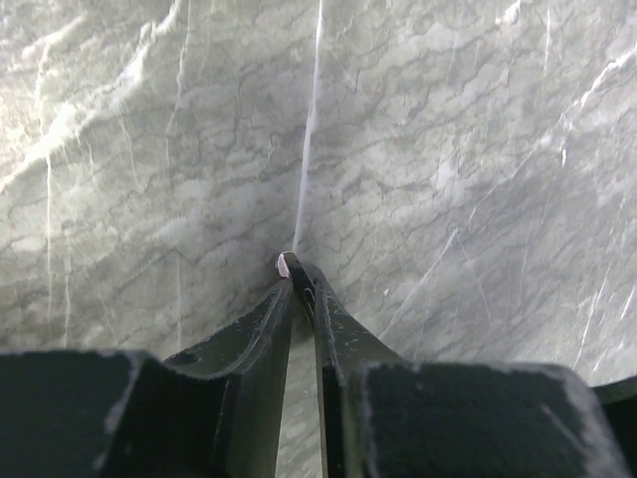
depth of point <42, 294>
About 117 mm from the camera.
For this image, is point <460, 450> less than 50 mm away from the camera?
yes
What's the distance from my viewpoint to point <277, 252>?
Depth: 149 mm.
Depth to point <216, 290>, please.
Looks like 141 mm.
